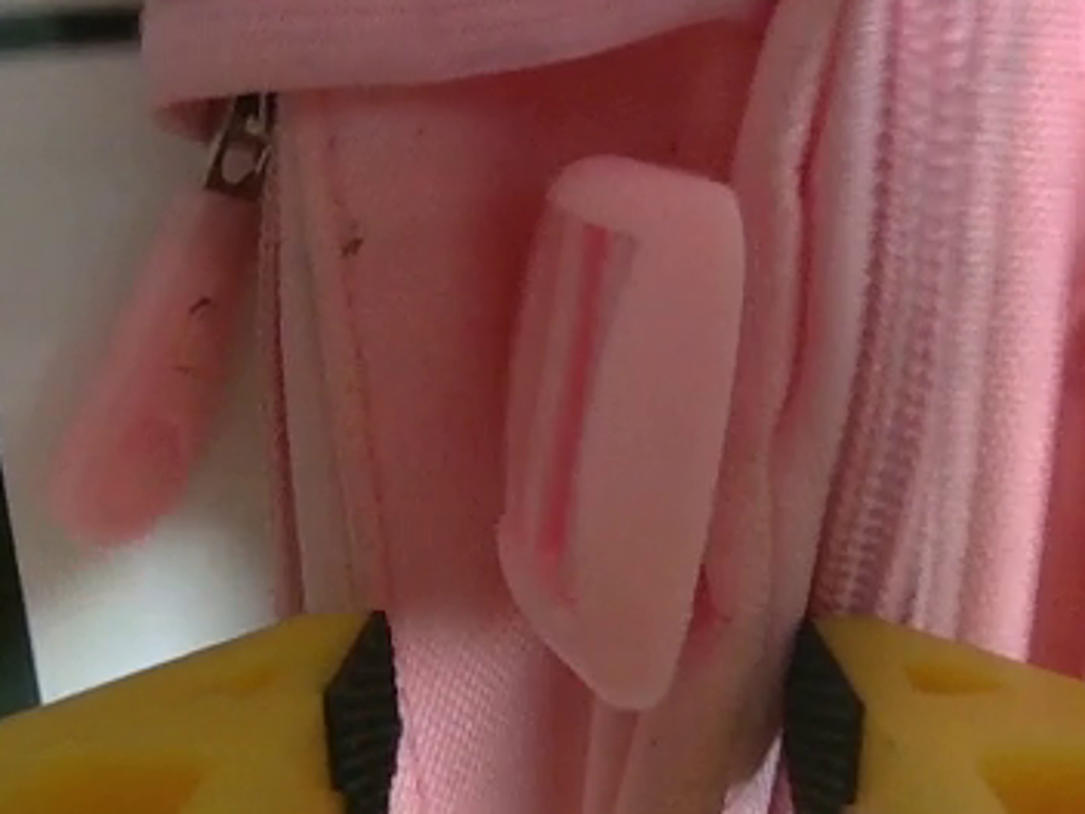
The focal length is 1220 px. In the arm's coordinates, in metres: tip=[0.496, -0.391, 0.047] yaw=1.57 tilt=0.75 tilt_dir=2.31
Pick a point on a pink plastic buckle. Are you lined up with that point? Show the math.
Pink plastic buckle: at (627, 343)
Spot straight below the gripper: (595, 670)
Offset right in the image ≈ -0.003 m
Offset up in the image ≈ 0.026 m
Image right, in the arm's axes = (cos(yaw), sin(yaw)) = (cos(1.57), sin(1.57)) = (0.001, 1.000)
Image up, in the arm's axes = (-sin(yaw), cos(yaw)) = (-1.000, 0.001)
Move = offset right × image right + offset up × image up = -0.003 × (0.001, 1.000) + 0.026 × (-1.000, 0.001) = (-0.026, -0.003) m
Target = tip + move = (0.496, -0.391) + (-0.026, -0.003) = (0.470, -0.394) m
Length of the move = √((-0.026)² + (-0.003)²) = 0.026 m
Lined up (within 0.02 m)? 0.026 ≥ 0.02, so no
